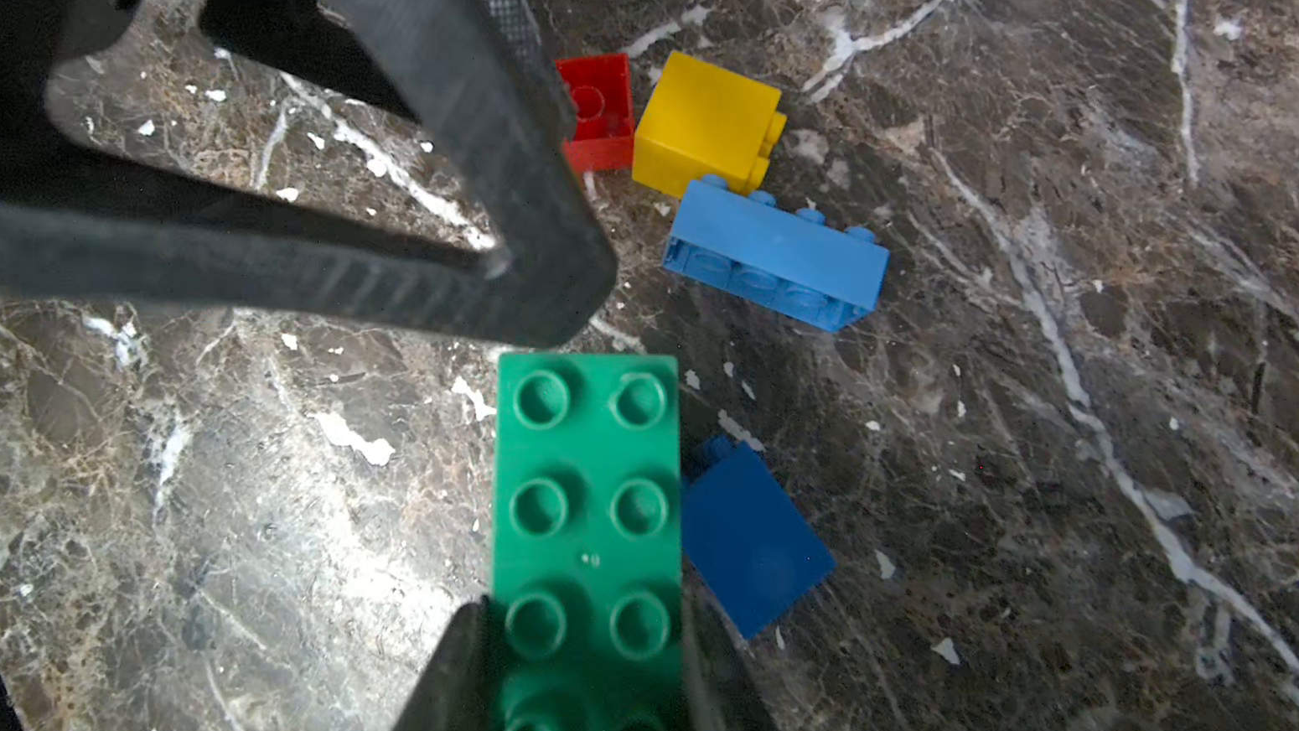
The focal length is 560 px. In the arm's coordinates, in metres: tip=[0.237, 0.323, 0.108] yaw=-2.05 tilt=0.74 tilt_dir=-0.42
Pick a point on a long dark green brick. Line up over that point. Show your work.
Long dark green brick: at (589, 489)
Going straight down, the gripper lands at: (577, 630)
Gap right in the image ≈ 0.002 m
Gap up in the image ≈ 0.022 m
Image right, in the arm's axes = (cos(yaw), sin(yaw)) = (cos(-2.05), sin(-2.05)) = (-0.461, -0.887)
Image up, in the arm's axes = (-sin(yaw), cos(yaw)) = (0.887, -0.461)
Move = gap right × image right + gap up × image up = 0.002 × (-0.461, -0.887) + 0.022 × (0.887, -0.461) = (0.019, -0.012) m
New position = tip + move = (0.237, 0.323) + (0.019, -0.012) = (0.256, 0.311) m
Length of the move = √(0.019² + (-0.012)²) = 0.022 m
Lined up already (within 0.02 m)? 0.022 ≥ 0.02, so no
